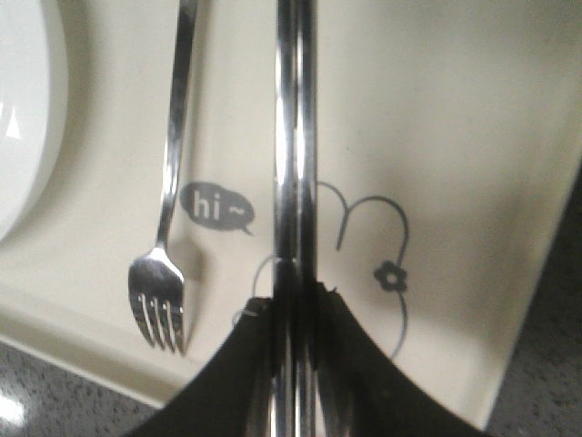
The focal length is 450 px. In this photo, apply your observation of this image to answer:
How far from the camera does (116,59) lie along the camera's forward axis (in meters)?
0.176

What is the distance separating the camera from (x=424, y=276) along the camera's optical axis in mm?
161

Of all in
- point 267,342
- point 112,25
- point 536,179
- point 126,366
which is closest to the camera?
point 267,342

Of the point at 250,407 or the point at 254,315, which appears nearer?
the point at 250,407

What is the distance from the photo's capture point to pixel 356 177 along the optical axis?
0.161 m

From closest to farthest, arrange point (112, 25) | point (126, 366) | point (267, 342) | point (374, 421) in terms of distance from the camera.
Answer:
point (374, 421) < point (267, 342) < point (112, 25) < point (126, 366)

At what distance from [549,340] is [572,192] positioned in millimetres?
52

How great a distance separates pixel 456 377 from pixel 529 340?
28mm

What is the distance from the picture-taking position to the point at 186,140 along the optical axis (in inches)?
6.90

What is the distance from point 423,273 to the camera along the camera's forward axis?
161mm

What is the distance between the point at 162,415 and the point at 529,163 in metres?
0.132

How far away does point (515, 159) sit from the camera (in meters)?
0.146

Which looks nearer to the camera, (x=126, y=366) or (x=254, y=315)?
(x=254, y=315)

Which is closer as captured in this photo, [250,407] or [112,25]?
[250,407]

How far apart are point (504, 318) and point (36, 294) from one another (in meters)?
0.198

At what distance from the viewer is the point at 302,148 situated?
11.4cm

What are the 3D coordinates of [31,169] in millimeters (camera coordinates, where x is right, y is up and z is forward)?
(-100, 15, 176)

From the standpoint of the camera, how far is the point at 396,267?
163mm

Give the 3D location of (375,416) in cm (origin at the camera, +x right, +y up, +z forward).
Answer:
(1.3, -3.0, 6.5)

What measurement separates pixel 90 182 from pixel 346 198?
0.356 feet

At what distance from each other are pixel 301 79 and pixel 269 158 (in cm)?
5.9

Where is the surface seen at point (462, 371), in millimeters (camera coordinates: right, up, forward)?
(63, -59, 162)

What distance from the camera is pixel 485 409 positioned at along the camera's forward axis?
0.163 meters
